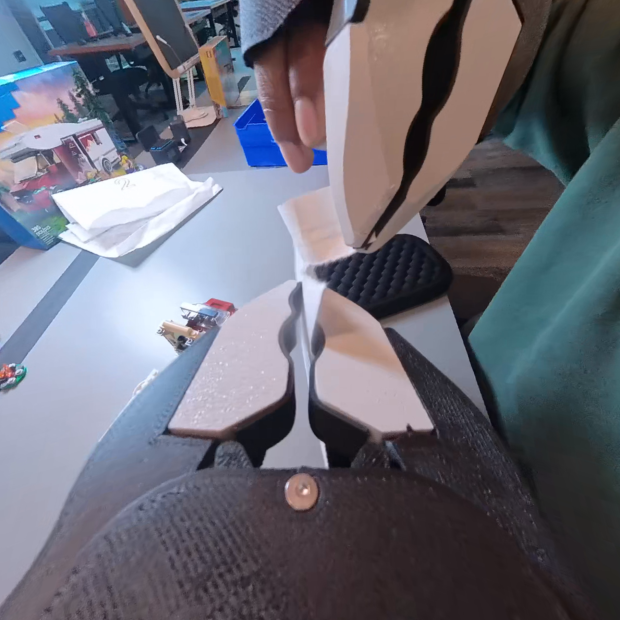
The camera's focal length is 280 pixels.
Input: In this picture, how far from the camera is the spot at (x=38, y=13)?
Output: Maybe 138.2 inches.
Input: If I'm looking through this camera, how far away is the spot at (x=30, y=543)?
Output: Maybe 9.4 inches.
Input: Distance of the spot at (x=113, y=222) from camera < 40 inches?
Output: yes
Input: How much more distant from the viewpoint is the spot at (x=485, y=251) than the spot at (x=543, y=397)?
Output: Approximately 48.9 inches.
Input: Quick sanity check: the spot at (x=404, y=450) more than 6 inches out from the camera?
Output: no
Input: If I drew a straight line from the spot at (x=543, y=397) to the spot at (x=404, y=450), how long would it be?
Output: Just about 9.7 inches.
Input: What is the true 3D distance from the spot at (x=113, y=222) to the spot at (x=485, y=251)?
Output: The distance is about 64.0 inches.
